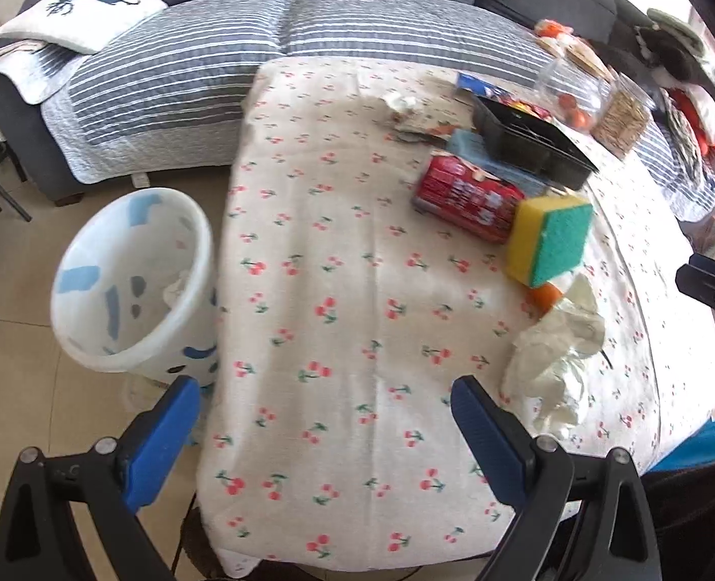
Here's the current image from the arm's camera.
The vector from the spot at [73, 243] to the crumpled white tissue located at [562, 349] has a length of 0.428 m.
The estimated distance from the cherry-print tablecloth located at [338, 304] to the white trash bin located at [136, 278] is 0.298 m.
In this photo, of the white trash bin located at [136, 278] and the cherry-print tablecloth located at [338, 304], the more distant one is the white trash bin.
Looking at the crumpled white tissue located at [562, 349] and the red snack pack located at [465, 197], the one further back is the red snack pack.
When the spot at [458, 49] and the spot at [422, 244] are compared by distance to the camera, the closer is the spot at [422, 244].
